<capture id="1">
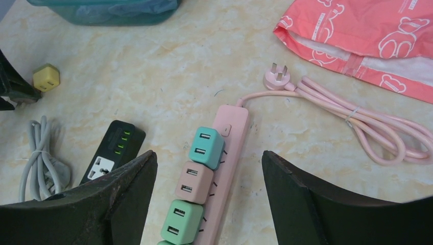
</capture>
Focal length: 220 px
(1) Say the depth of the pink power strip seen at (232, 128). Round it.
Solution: 30 centimetres
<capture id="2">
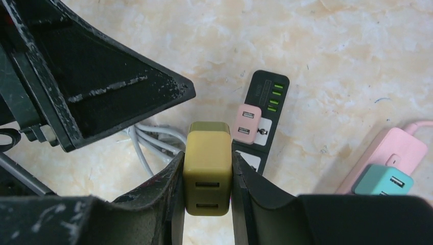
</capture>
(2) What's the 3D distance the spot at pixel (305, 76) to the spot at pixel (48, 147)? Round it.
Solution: 43 centimetres
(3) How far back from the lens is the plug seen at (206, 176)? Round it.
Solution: 11 centimetres
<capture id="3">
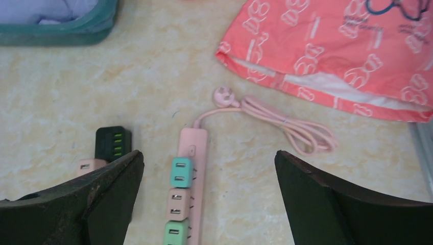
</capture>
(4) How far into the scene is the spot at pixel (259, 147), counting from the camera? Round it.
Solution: 38 centimetres
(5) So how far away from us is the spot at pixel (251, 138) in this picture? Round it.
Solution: 39 centimetres
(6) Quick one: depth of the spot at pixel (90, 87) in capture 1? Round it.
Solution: 43 centimetres
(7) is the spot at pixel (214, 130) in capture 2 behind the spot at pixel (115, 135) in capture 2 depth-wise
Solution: no
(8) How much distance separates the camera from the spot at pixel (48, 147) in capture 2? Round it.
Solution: 37 centimetres
